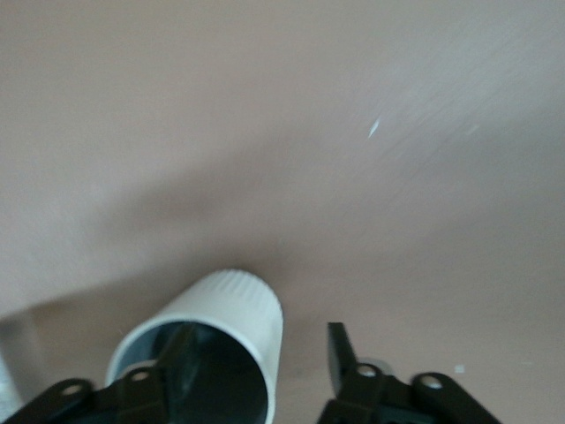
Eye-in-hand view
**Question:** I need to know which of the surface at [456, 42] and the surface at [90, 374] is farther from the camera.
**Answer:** surface at [90, 374]

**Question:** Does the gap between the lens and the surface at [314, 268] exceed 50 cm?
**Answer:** no

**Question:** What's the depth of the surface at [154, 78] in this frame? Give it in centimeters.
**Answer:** 23.8

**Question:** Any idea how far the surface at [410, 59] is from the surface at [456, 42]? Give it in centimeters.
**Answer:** 3.1

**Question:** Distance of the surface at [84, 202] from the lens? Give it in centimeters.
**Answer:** 25.0

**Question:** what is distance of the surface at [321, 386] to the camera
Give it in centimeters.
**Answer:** 25.1

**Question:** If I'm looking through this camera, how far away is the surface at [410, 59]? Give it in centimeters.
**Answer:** 22.5

